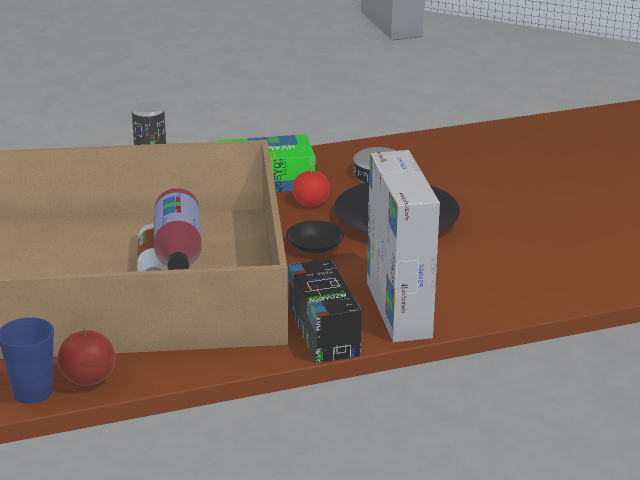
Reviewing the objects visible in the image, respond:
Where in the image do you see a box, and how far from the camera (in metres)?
(324, 310), 1.830 metres

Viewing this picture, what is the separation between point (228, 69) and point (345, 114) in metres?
0.51

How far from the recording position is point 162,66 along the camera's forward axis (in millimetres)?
4479

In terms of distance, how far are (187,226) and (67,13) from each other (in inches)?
122.96

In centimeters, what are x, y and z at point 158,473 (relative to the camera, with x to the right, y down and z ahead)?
(-30.9, 44.7, 267.2)

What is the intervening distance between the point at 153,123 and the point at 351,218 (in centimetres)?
35.7

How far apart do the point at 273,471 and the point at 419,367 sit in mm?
466

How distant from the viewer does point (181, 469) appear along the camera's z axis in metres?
2.68

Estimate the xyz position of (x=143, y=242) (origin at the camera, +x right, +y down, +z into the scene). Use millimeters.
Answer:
(-258, 4, 2044)

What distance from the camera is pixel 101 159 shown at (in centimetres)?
216.1

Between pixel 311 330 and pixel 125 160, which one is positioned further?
pixel 125 160

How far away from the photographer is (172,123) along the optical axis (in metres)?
4.09

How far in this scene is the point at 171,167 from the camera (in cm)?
217.9

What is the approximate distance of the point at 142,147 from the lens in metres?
2.16

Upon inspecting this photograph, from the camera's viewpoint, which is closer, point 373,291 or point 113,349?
point 113,349

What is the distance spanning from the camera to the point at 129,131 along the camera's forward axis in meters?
4.04

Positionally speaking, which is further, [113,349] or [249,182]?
[249,182]

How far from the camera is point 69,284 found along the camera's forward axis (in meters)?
1.81
